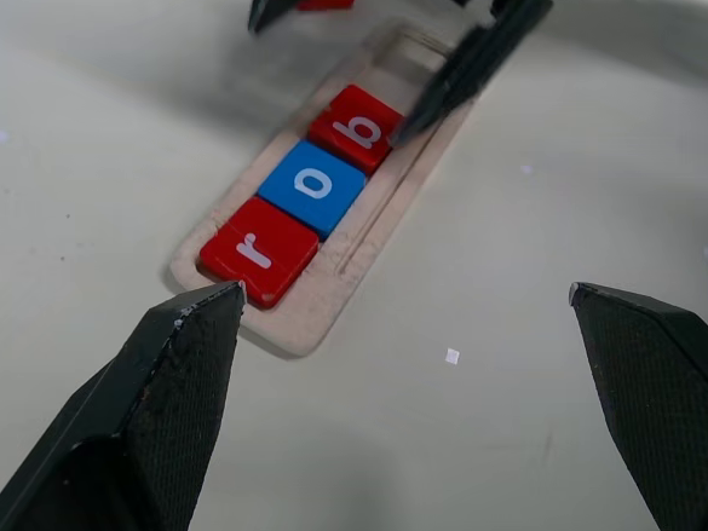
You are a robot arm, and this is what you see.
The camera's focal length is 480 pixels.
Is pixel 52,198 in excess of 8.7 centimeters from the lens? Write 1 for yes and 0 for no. 1
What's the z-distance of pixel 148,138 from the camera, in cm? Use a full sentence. From the lens, pixel 148,138 is about 18.3 centimeters away.
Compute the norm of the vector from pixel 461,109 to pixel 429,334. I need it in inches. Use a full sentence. The distance from pixel 461,109 to pixel 429,334 is 4.2 inches.
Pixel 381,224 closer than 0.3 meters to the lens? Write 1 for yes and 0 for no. 1
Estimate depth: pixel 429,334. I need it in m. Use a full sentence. From the viewpoint of this photo, pixel 429,334 is 0.166 meters away.
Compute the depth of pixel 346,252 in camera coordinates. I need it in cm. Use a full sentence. The distance between the lens and pixel 346,252 is 17.4 centimeters.
